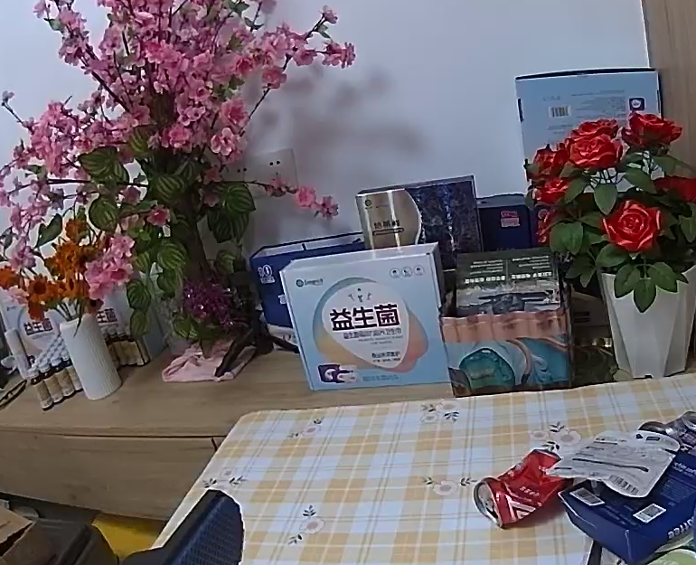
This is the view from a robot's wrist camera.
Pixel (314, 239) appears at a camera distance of 1.258 meters.
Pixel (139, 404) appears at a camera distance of 1.160 meters.
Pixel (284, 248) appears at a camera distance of 1.208 meters.
